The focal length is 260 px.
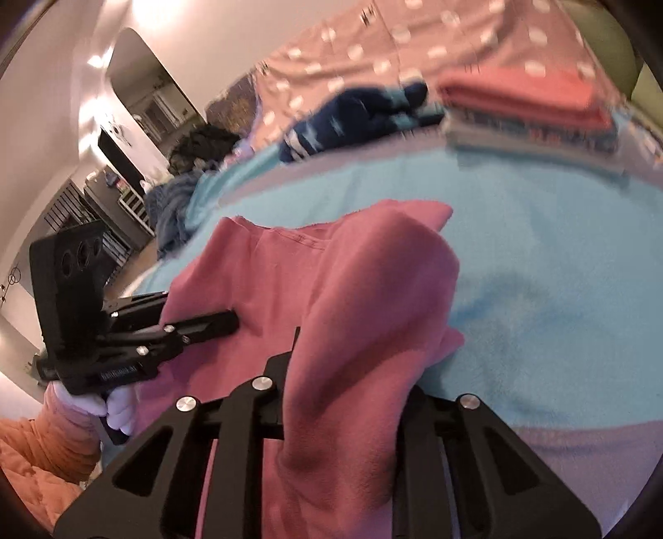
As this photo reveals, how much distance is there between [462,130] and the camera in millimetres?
215

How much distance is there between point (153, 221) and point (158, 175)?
6.906 ft

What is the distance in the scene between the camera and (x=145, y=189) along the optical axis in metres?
2.63

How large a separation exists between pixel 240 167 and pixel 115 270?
4.49m

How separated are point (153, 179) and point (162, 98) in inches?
56.99

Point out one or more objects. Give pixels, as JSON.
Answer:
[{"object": "white glove", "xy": [118, 410]}, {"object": "puffy orange quilted sleeve", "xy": [37, 451]}]

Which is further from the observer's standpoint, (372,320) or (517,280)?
(517,280)

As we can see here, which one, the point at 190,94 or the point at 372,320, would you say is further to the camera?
the point at 190,94

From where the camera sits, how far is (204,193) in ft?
3.05

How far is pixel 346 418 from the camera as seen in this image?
0.07 m

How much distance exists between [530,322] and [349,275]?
11.4 centimetres

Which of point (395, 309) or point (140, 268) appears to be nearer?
point (395, 309)

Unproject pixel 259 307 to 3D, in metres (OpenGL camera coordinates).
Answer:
(-0.048, -0.026, -0.172)

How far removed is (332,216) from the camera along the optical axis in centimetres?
26.0

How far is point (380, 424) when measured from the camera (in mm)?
63

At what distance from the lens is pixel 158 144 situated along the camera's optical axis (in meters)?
2.88

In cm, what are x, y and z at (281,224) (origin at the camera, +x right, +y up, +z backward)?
(-5.7, 5.5, -30.5)

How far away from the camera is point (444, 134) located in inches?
9.14
